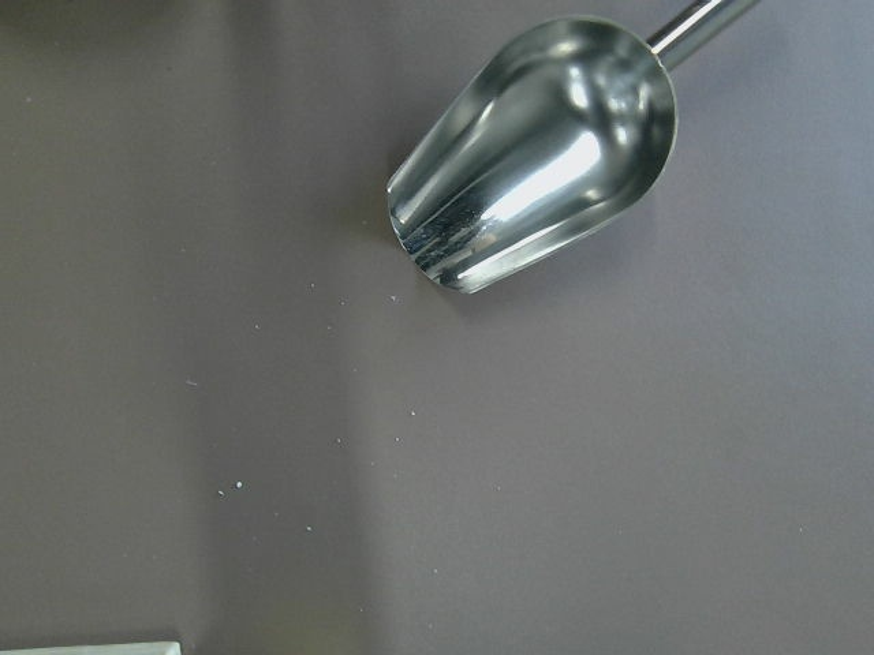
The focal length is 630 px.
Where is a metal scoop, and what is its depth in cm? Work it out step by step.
Location: (556, 137)
Opposite edges: (500, 51), (646, 188)
Apparent span = √((646 − 500)² + (188 − 51)²) = 200 px
Actual span ≈ 9.3 cm
Distance from the camera = focal length × actual span ÷ apparent span = 630 × 9.3 ÷ 200 = 29.3 cm
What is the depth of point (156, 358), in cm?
34.0
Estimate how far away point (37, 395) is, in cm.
34.2
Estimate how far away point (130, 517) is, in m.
0.34
